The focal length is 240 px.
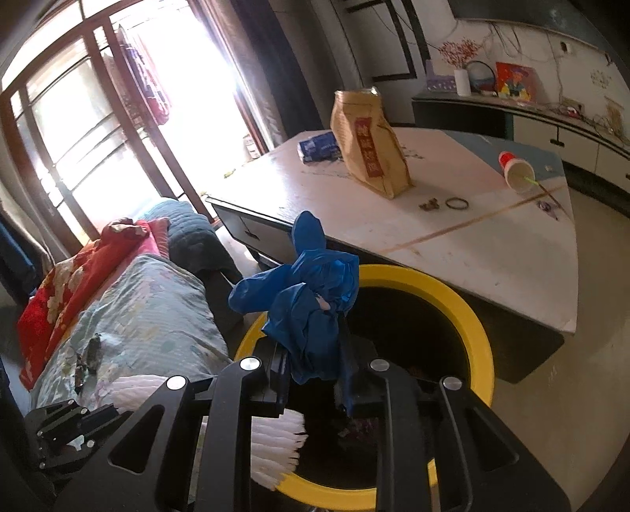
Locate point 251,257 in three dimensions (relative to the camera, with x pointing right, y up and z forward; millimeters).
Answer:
(-342, 7, 1310)

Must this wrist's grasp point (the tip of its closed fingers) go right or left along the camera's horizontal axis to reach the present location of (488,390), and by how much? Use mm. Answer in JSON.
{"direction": "right", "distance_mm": 146}

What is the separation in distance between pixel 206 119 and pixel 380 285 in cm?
256.7

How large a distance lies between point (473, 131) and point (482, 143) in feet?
2.755

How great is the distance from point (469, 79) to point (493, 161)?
1283 millimetres

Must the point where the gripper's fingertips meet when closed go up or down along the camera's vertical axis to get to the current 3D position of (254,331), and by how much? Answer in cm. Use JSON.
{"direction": "down", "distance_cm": 5.2}

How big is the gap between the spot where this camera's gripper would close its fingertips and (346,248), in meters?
0.357

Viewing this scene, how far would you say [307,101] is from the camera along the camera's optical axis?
1645 mm

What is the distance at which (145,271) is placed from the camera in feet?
1.297

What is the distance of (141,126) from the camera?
116.9cm

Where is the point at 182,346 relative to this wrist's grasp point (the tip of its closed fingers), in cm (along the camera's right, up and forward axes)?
(-15.8, -6.8, 11.5)

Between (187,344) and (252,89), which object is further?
(252,89)

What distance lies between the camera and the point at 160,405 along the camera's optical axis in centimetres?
5.2

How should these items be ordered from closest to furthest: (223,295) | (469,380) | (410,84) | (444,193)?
(469,380), (444,193), (223,295), (410,84)

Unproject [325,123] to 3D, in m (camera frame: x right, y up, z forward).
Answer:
(0.099, 1.161, 1.838)

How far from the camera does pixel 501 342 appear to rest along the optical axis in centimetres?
29.0

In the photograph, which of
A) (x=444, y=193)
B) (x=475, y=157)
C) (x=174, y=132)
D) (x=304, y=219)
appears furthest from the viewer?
(x=174, y=132)

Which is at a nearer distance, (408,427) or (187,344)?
(408,427)

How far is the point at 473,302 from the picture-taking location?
302 millimetres

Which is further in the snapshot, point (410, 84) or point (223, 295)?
point (410, 84)

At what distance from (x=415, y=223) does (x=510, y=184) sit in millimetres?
271

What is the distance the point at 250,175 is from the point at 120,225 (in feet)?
2.028

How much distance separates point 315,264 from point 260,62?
182.8cm

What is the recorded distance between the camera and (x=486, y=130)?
1.059 m

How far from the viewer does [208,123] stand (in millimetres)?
2068

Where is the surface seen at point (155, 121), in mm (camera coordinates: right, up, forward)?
(-1119, 970, 1228)

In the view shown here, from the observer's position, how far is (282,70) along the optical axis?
1386 millimetres
